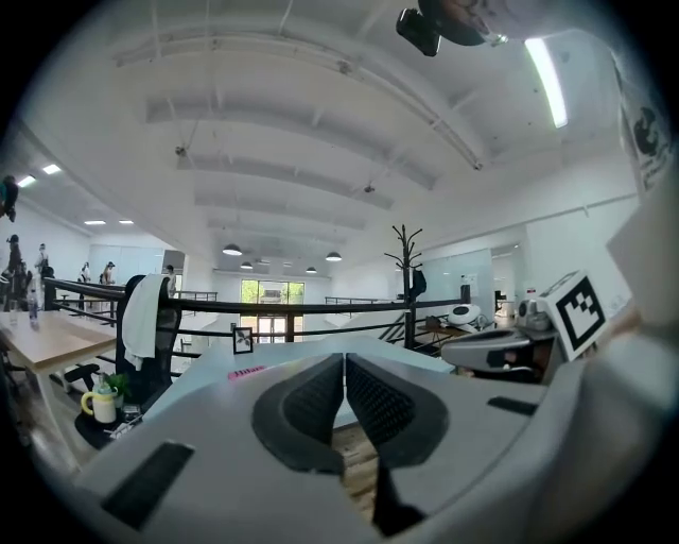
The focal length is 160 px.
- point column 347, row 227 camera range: 5408 millimeters
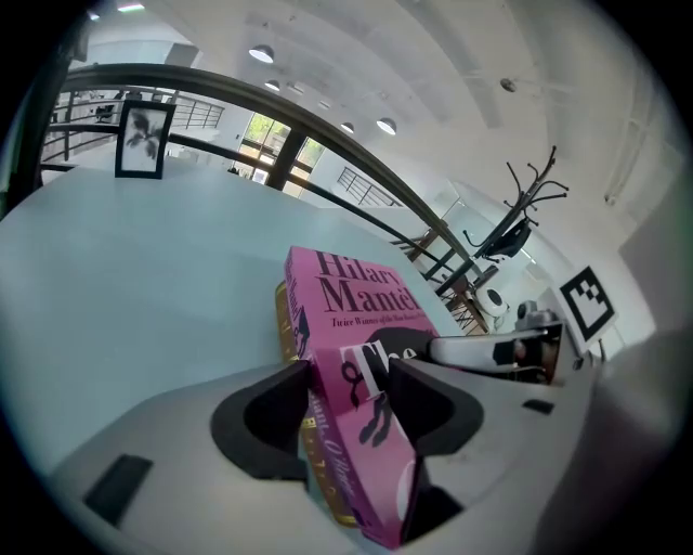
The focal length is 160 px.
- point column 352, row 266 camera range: 186 millimeters
